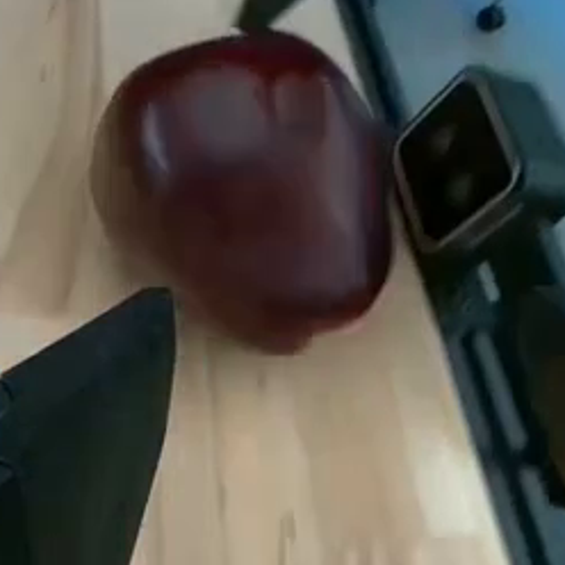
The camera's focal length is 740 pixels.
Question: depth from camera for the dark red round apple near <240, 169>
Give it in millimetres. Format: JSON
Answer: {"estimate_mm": 155}

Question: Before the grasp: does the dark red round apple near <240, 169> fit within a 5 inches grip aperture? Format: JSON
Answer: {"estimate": true}

